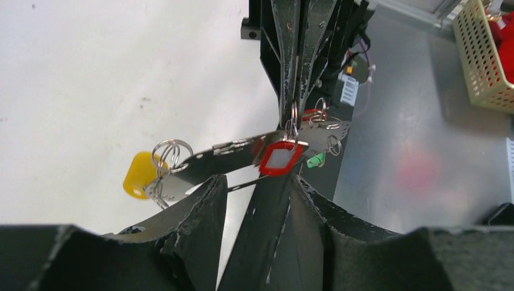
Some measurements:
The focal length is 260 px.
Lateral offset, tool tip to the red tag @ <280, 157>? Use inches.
The arm's lateral step to align the jaws with the red tag @ <280, 157> is 0.5 inches right.

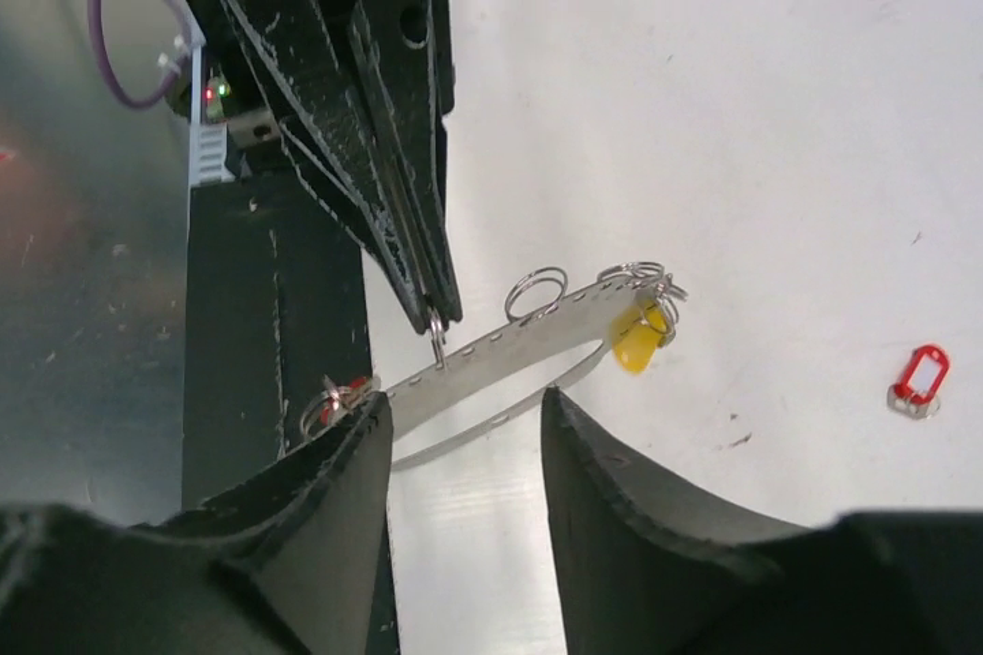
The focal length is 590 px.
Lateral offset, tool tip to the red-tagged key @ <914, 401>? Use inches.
The arm's lateral step to align the jaws with the red-tagged key @ <914, 401> is 11.4 inches right.

